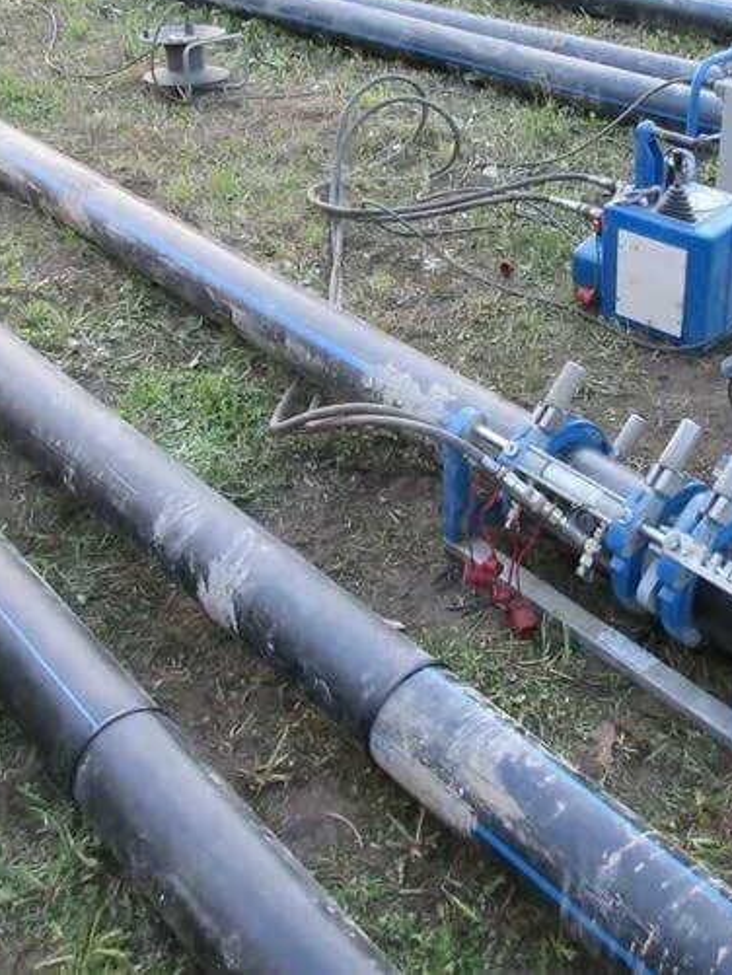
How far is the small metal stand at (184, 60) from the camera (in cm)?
502.7
